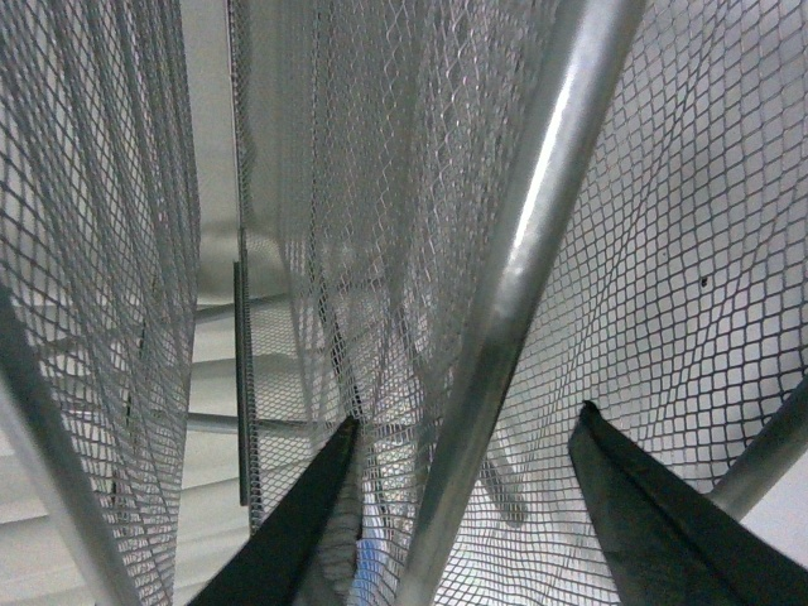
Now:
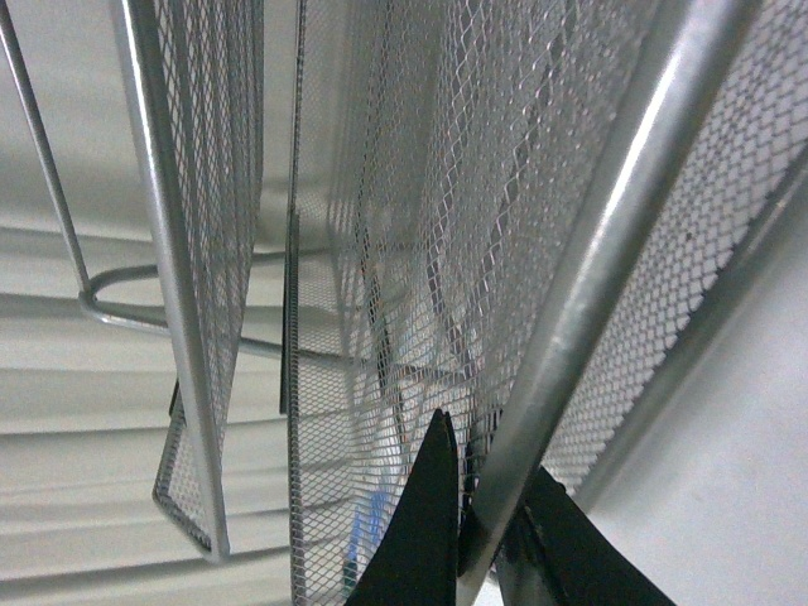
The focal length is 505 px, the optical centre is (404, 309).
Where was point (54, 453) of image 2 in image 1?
out of view
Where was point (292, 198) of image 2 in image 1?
[242, 243]
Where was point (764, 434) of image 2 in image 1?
out of view
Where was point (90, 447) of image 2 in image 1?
[35, 531]
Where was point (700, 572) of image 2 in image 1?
out of view
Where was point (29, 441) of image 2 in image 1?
out of view
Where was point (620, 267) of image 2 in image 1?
on the gripper
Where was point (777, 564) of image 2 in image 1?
out of view
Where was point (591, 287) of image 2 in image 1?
moved
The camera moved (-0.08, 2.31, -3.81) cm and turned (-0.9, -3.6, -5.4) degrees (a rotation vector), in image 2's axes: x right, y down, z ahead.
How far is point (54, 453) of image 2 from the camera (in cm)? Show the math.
Same point in image 1: out of view, so can't triangulate
Depth by eye ~ 55.4 cm
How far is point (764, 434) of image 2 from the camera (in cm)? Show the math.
Same point in image 1: out of view, so can't triangulate
Depth by eye ~ 14.3 cm
